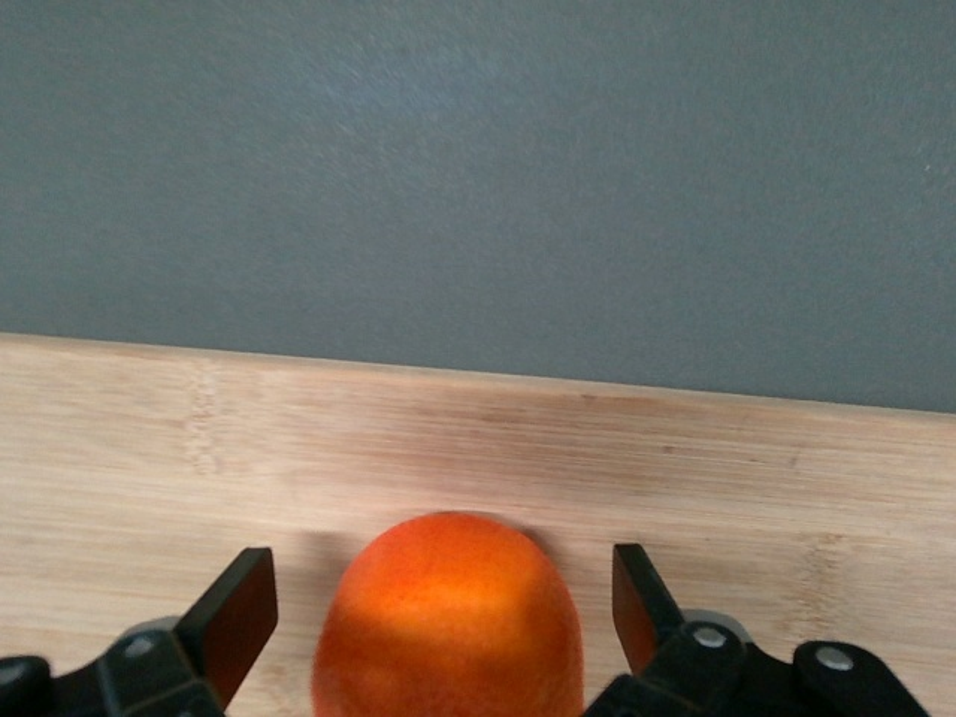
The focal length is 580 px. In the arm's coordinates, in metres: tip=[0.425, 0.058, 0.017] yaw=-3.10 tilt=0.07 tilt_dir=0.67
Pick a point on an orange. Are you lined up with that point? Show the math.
Orange: pixel (453, 616)
Where the gripper would land: (446, 583)
Error right in the picture ≈ 0.005 m
Error up in the picture ≈ 0.011 m, after correcting for the viewing angle (in raw pixels, the point is below the landing spot)
Picture right, in the arm's axes = (cos(yaw), sin(yaw)) = (cos(-3.10), sin(-3.10)) = (-0.999, -0.042)
Picture up, in the arm's axes = (-sin(yaw), cos(yaw)) = (0.042, -0.999)
Move = error right * picture right + error up * picture up = 0.005 * (-0.999, -0.042) + 0.011 * (0.042, -0.999) = (-0.005, -0.011) m
Target = tip + move = (0.425, 0.058) + (-0.005, -0.011) = (0.420, 0.047) m
Distance to move = sqrt((-0.005)^2 + (-0.011)^2) = 0.012 m
Lined up (within 0.02 m)? 0.012 < 0.02, so yes
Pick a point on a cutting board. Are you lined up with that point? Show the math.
Cutting board: pixel (792, 516)
Where the gripper would land: (446, 583)
Error right in the picture ≈ 0.099 m
Error up in the picture ≈ 0.016 m
Picture right, in the arm's axes = (cos(yaw), sin(yaw)) = (cos(-3.10), sin(-3.10)) = (-0.999, -0.042)
Picture up, in the arm's axes = (-sin(yaw), cos(yaw)) = (0.042, -0.999)
Move = error right * picture right + error up * picture up = 0.099 * (-0.999, -0.042) + 0.016 * (0.042, -0.999) = (-0.098, -0.020) m
Target = tip + move = (0.425, 0.058) + (-0.098, -0.020) = (0.327, 0.038) m
Distance to move = sqrt((-0.098)^2 + (-0.020)^2) = 0.100 m
Lined up (within 0.02 m)? 0.100 >= 0.02, so no
